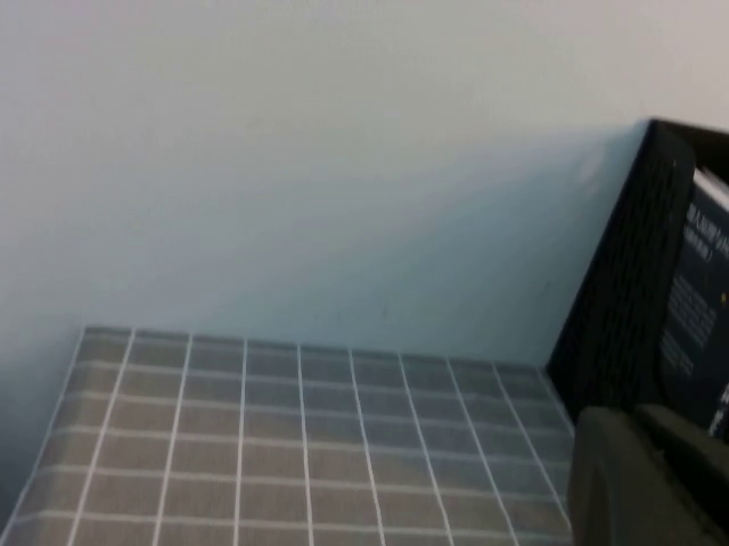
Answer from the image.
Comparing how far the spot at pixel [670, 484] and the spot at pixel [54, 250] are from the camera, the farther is the spot at pixel [54, 250].
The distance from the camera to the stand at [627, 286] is 0.590 meters.
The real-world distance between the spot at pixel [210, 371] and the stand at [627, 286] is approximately 0.366 meters.
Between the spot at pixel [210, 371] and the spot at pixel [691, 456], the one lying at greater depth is the spot at pixel [210, 371].
